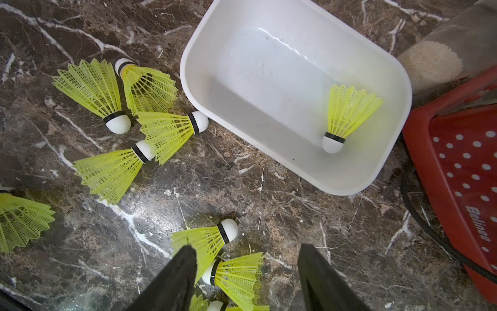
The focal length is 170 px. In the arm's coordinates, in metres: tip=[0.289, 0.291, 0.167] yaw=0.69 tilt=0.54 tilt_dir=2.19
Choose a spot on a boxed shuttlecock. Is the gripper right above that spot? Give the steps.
Boxed shuttlecock: pixel (347, 113)
Going straight down, the gripper lands at: (243, 201)
Error right in the image: about 0.129 m
Error up in the image: about 0.109 m
Image right, in the arm's axes = (cos(yaw), sin(yaw)) = (cos(0.69), sin(0.69)) = (0.771, 0.637)
Image up, in the arm's axes = (-sin(yaw), cos(yaw)) = (-0.637, 0.771)
Move = error right * image right + error up * image up = 0.129 * (0.771, 0.637) + 0.109 * (-0.637, 0.771) = (0.030, 0.166) m
Goal = tip + move = (0.289, 0.291) + (0.030, 0.166) = (0.319, 0.457) m
Length of the move = sqrt(0.030^2 + 0.166^2) = 0.169 m
Lined up (within 0.02 m)? 0.169 >= 0.02, so no
